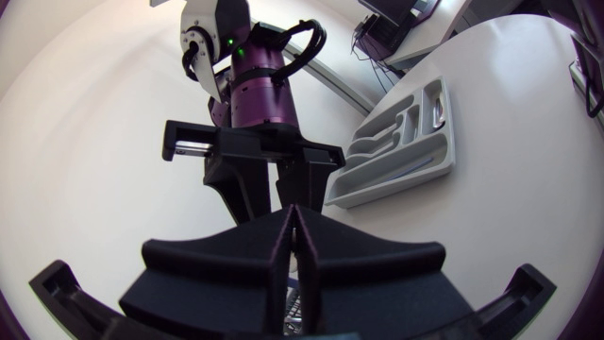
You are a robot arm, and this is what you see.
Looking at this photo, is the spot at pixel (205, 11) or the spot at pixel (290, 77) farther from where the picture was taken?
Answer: It's the spot at pixel (290, 77).
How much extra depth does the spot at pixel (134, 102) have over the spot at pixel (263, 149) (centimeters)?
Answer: That's about 56.3 centimetres.
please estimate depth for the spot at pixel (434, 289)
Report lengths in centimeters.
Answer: The camera is 3.2 centimetres from the spot at pixel (434, 289).
